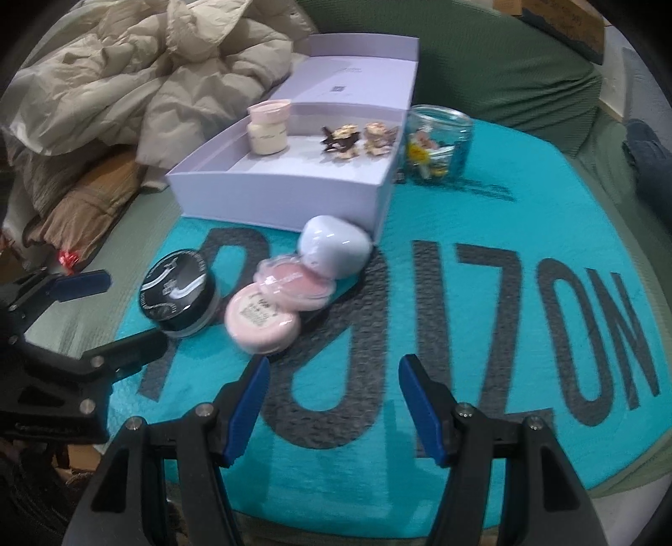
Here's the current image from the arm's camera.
- Between the teal bubble mailer seen at column 483, row 252 and the pale lilac case seen at column 336, row 248, what's the distance (centimetres)? Tell me briefly.
- 14.0 cm or so.
- Checking: how far is the point at column 191, row 103 from my camera right now (centimetres)? Tell me briefly.
- About 27.6 cm from the camera.
- Please estimate how far the point at column 213, row 253 lies from the point at column 232, row 239. (in centimetres) Tell me briefly.
- 2.3 cm or so.
- what is distance of the teal bubble mailer seen at column 483, row 252 to the camera
(in centimetres) Tell me briefly.
- Somewhere near 20.5 cm.
